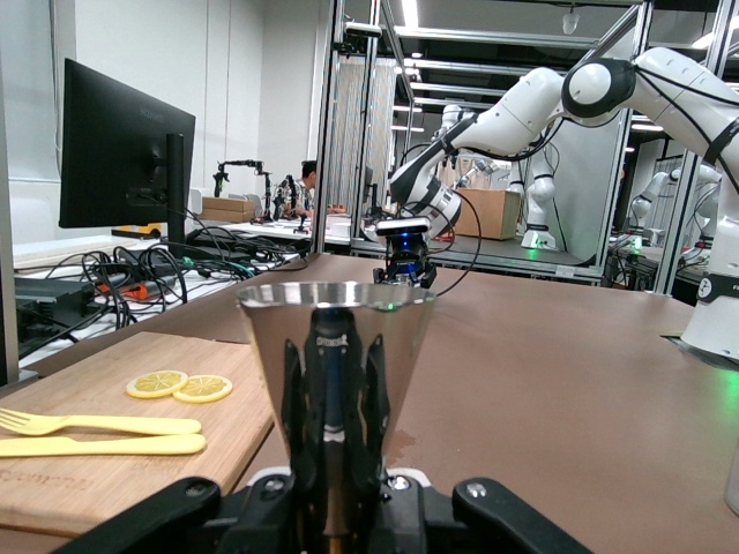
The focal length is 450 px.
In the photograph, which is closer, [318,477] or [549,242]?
[318,477]

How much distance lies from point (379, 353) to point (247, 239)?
141.4cm

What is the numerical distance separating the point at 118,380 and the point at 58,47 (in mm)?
2961

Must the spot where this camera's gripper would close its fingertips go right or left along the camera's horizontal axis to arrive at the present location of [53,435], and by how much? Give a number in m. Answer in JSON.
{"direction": "left", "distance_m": 0.243}

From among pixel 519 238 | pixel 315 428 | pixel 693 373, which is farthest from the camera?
pixel 519 238

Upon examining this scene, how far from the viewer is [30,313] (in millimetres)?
563

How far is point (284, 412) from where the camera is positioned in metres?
0.104

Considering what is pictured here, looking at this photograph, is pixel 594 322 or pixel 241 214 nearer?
pixel 594 322

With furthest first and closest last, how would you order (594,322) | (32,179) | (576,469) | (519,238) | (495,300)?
(519,238) → (32,179) → (495,300) → (594,322) → (576,469)

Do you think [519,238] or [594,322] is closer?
[594,322]

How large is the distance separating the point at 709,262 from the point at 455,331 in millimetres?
489

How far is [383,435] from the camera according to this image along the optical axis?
0.350 ft

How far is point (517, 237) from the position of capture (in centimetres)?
314.4

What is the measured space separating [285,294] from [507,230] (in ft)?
10.009

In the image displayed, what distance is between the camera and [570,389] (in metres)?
0.598

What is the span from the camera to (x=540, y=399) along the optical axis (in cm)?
55.5

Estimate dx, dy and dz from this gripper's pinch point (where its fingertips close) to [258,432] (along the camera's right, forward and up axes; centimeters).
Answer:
(-9.1, 22.7, -7.0)

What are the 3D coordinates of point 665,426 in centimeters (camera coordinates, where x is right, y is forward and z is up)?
(34.0, 51.6, -16.9)

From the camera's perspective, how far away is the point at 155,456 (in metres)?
0.340

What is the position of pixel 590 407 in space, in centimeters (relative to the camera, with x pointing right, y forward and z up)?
(26.7, 54.6, -15.5)

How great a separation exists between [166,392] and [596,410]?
0.487 m

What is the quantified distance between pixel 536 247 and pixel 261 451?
251.9 cm

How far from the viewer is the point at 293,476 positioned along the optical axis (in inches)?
4.31

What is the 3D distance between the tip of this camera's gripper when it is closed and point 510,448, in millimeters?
326

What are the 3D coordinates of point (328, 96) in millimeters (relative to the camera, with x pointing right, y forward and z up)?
(-152, 1502, 625)

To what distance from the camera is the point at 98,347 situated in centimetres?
56.5

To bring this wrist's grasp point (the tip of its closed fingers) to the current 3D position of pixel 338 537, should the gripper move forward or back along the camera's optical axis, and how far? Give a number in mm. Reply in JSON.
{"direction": "back", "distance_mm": 58}
